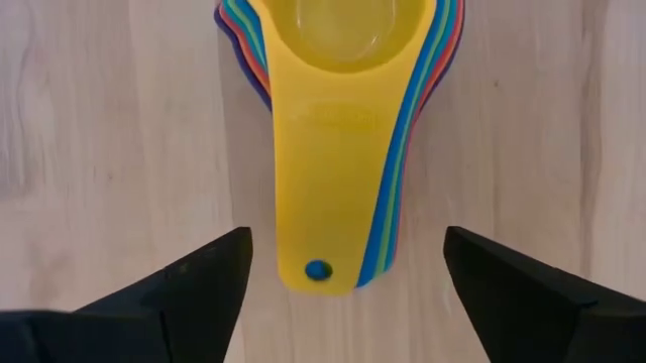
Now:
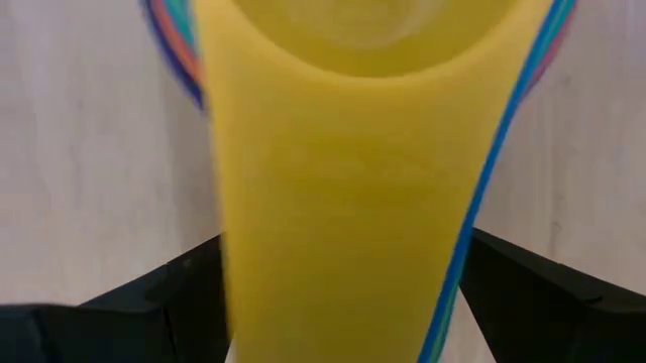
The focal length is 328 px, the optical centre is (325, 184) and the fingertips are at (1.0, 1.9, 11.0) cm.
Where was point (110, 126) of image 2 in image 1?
[187, 121]
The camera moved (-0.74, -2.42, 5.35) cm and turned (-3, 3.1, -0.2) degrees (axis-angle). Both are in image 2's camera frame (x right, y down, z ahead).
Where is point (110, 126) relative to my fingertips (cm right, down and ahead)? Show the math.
Same point in image 1: (187, 121)
Lens distortion: small
Without the rotation = (187, 121) rotated by (3, -3.1, 0.2) degrees = (164, 101)
Shift in x = 164 - 110 = 54 px
Pixels from centre = 164 - 325 = -161 px
Depth = (focal length * move right - pixels from centre * move ahead) / shift = (328 * (-0.74) - (-161) * 5.35) / 54 = (-242.72 - (-861.35)) / 54 = 618.63 / 54 = 11.5 cm
Right of the camera = (x - centre x) * depth / focal length = (110 - 325) * 11.5 / 328 = -7.5 cm
Down from the camera = (y - centre y) * depth / focal length = (126 - 184) * 11.5 / 328 = -2.0 cm
Offset = (right, down, depth) - fingertips = (-7.5, -2.0, 11.5) - (1.0, 1.9, 11.0) = (-8.5, -3.9, 0.5) cm
Between the fingers? no
